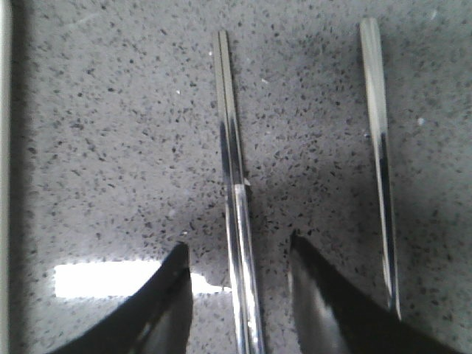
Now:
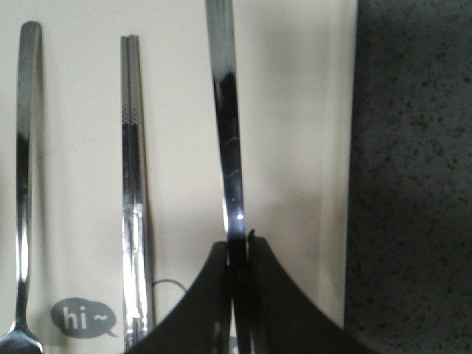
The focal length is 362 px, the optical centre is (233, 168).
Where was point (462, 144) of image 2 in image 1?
[106, 140]
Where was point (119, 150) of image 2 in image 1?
out of view
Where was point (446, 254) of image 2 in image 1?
[99, 230]
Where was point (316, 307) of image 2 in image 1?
on the gripper
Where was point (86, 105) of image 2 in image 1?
out of view
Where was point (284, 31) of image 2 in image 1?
out of view
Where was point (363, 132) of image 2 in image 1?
[33, 136]
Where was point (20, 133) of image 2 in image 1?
out of view
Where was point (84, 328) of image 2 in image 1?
out of view
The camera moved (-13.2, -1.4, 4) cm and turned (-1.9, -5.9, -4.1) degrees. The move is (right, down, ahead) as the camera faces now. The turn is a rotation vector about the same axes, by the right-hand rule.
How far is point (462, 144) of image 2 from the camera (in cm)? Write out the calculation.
Match in image 1: (106, 140)
Lens distortion: small
Without the rotation = (106, 140) rotated by (1.9, 5.9, 4.1) degrees = (149, 121)
Shift in x = 149 - 462 = -313 px
Pixels from centre = 149 - 233 = -84 px
Depth = (focal length * move right - pixels from centre * move ahead) / shift = (362 * (-13.2) - (-84) * 4) / (-313) = (-4778.4 - (-336)) / (-313) = -4442.4 / (-313) = 14.2 cm
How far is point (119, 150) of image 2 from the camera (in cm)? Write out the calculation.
Match in image 1: out of view, so can't triangulate
Depth by eye ~ 16.8 cm
